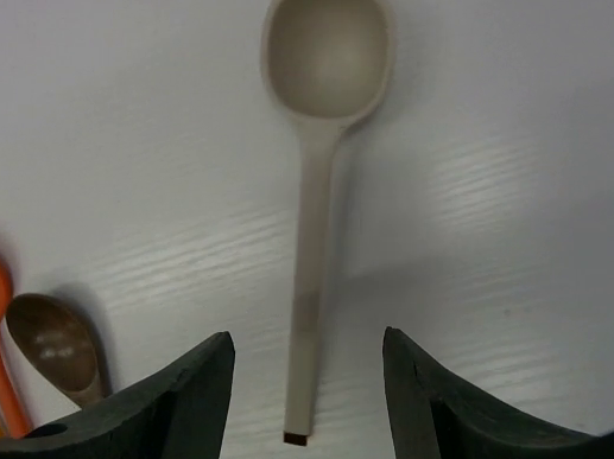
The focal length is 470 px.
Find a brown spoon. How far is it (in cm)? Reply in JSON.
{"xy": [45, 329], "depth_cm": 20.3}
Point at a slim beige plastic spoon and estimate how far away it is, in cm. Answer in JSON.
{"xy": [328, 44], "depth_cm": 17.4}
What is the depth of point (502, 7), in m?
0.173
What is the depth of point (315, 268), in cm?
18.8
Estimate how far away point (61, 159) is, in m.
0.206
